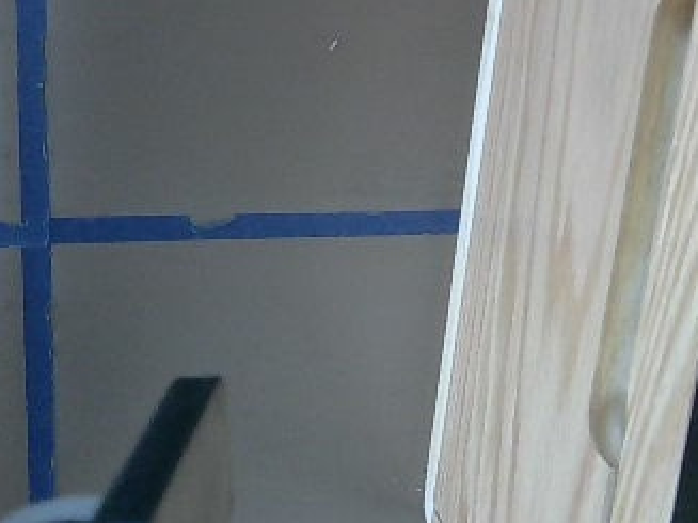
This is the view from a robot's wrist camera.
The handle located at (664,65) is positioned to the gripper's right.
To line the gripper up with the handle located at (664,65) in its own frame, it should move 39 millimetres to the right and 43 millimetres up.
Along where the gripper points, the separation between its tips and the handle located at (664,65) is 104 millimetres.
